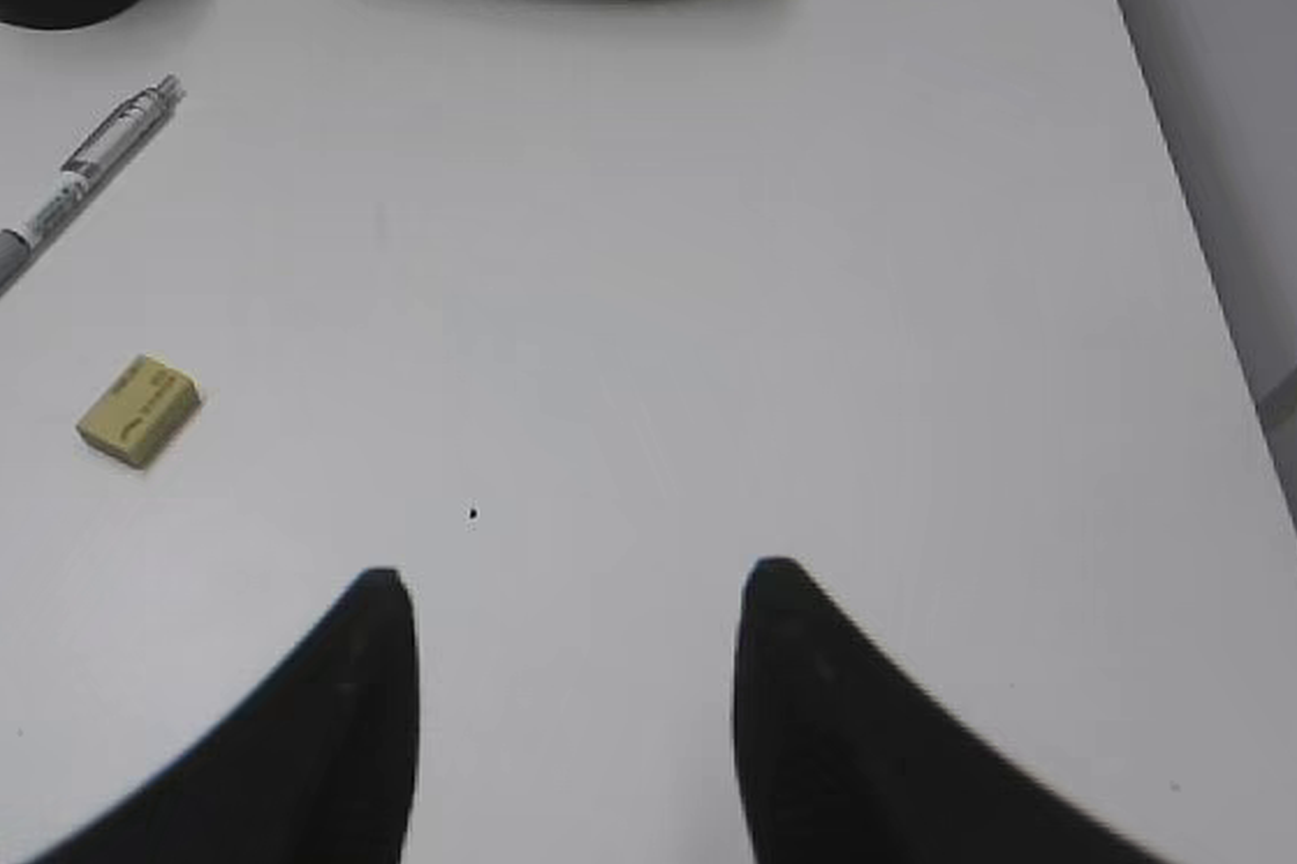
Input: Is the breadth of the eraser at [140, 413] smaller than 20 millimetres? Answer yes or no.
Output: no
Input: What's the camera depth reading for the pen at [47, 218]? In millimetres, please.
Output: 390 millimetres, roughly.
